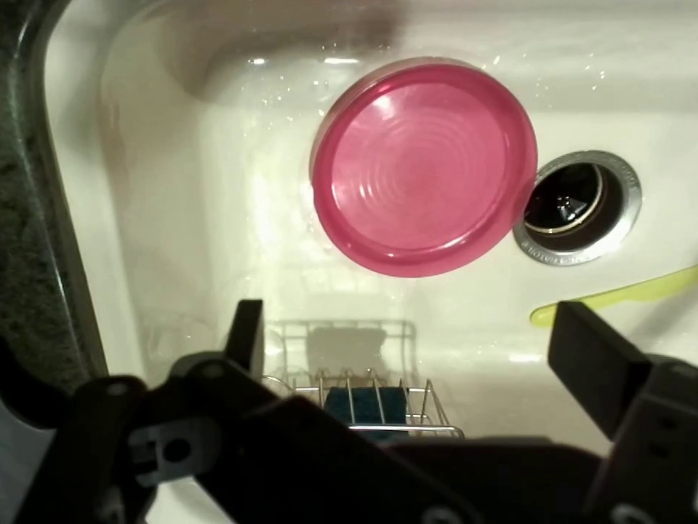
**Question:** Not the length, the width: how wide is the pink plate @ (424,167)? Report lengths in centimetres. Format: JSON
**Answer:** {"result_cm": 18.4}

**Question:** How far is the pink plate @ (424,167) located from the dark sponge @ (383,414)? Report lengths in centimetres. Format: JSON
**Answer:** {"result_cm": 20.8}

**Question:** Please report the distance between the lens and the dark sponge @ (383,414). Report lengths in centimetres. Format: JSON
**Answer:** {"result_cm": 42.7}

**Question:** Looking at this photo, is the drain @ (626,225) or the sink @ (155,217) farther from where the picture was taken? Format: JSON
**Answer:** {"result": "drain"}

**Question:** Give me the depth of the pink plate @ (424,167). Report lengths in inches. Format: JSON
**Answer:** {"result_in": 17.9}

